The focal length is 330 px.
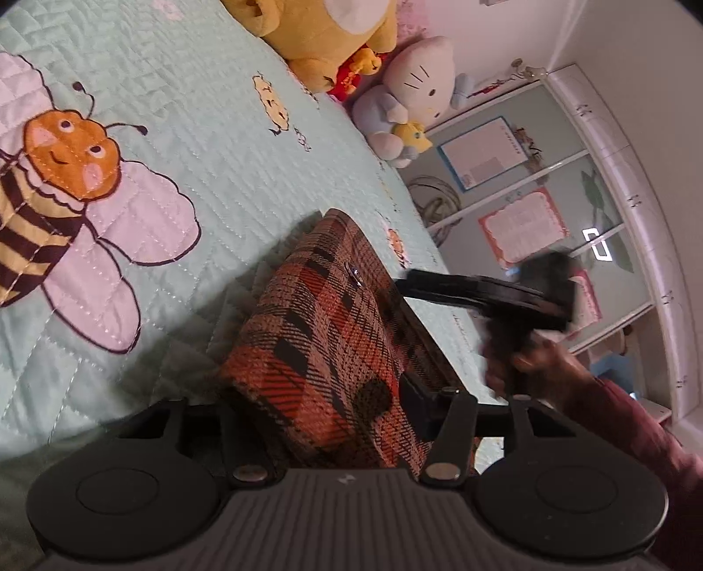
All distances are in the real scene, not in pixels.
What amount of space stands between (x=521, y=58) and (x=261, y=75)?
2255 millimetres

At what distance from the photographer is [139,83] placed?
0.139m

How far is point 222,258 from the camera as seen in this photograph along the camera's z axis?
0.526 ft

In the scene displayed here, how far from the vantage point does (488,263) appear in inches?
90.60

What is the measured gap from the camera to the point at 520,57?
1539 millimetres

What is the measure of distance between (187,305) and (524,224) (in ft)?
8.354

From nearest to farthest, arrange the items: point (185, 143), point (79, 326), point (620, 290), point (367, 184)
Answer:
point (79, 326) < point (185, 143) < point (367, 184) < point (620, 290)

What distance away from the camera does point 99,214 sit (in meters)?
0.097

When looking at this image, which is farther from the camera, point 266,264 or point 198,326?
point 266,264

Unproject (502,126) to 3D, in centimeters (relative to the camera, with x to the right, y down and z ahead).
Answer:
(122.7, -135.7, 209.0)

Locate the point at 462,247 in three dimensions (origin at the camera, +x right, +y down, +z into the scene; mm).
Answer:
(879, -394, 2360)

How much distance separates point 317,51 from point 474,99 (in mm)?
2068

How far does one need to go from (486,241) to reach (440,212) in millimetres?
413

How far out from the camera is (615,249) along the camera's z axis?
1.890 m

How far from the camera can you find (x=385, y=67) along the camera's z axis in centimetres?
103.6

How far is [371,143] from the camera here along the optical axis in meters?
1.178

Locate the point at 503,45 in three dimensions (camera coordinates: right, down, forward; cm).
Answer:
(96.1, -155.6, 136.2)

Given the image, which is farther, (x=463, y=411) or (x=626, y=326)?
(x=626, y=326)

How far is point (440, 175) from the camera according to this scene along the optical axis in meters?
2.324

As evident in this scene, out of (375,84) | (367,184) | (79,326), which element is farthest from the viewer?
(375,84)

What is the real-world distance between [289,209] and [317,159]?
0.627 feet

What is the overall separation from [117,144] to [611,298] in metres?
2.855

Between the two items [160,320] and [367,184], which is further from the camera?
[367,184]
